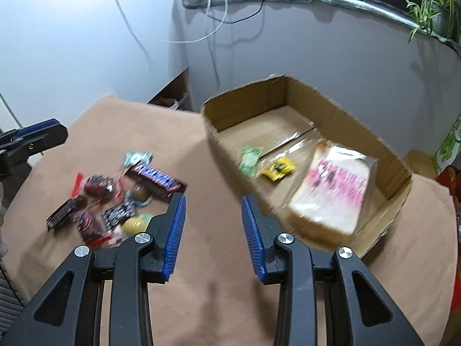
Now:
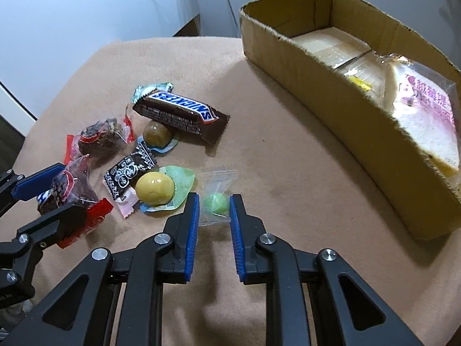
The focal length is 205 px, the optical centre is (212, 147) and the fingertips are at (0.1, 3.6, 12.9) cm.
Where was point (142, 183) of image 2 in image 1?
[127, 224]
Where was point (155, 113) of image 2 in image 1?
[139, 179]
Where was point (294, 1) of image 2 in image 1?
[249, 91]
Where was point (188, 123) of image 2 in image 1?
[159, 189]
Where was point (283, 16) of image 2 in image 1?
[239, 105]
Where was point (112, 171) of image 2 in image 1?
[107, 212]
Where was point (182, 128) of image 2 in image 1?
[155, 191]
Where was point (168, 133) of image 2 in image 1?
[146, 193]
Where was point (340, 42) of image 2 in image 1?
[286, 123]
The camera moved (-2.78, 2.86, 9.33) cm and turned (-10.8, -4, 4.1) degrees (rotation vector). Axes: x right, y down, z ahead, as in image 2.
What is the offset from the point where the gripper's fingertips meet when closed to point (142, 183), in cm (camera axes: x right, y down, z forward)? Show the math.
In image 1: (127, 224)
Lens distortion: too large to triangulate
Depth ≈ 14.1 cm
Right of the camera ≈ -5.0 cm
Down from the camera ≈ 2.6 cm
Offset = (right, down, depth) - fingertips = (-5.0, 2.6, 14.1) - (0.1, 3.6, 12.9) = (-5.1, -1.0, 1.2) cm
If I closed now, would that point be between the fingertips? no
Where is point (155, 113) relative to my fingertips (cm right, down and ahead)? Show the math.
In image 1: (139, 179)
Lens distortion: too large to triangulate
Depth ≈ 16.4 cm
Right of the camera ≈ -4.7 cm
Down from the camera ≈ -2.8 cm
Offset = (right, down, depth) - fingertips = (-4.7, -2.8, 16.4) - (0.1, 3.6, 12.9) = (-4.8, -6.4, 3.5) cm
If I closed now, would that point be between the fingertips? no
